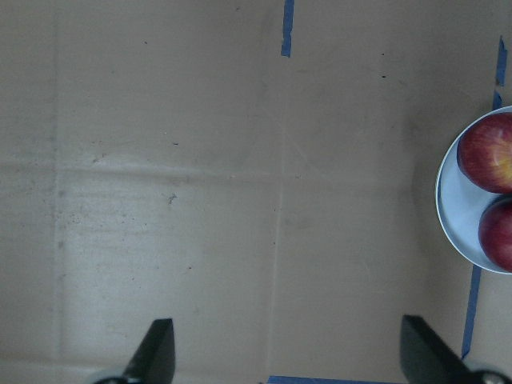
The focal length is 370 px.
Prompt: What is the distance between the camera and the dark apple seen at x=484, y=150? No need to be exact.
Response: 34 cm

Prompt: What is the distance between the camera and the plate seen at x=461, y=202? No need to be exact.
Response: 40 cm

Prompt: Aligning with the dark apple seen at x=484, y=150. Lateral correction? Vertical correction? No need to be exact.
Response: right by 20 cm; up by 8 cm

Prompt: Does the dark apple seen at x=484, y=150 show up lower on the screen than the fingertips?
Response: no

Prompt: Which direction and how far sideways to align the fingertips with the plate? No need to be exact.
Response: right by 21 cm

